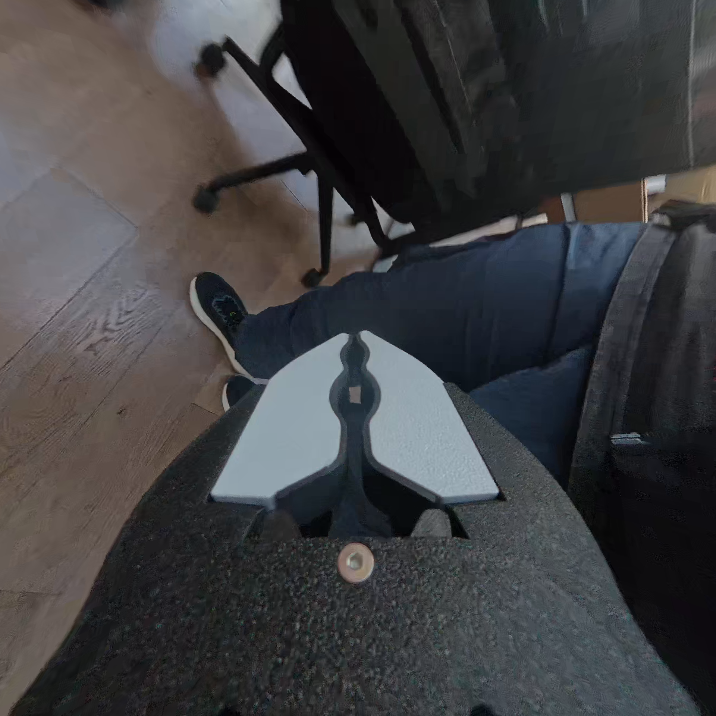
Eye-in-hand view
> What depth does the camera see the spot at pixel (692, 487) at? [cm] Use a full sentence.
The estimated depth of the spot at pixel (692, 487) from the camera is 15.1 cm.
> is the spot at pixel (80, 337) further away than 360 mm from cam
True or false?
True
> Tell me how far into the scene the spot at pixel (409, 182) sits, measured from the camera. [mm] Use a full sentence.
The range from the camera to the spot at pixel (409, 182) is 691 mm.
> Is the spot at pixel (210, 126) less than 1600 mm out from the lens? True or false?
True
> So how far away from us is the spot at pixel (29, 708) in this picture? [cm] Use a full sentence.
The spot at pixel (29, 708) appears at a camera distance of 3.9 cm.
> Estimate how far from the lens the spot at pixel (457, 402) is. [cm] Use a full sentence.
In this image, the depth of the spot at pixel (457, 402) is roughly 8.8 cm.
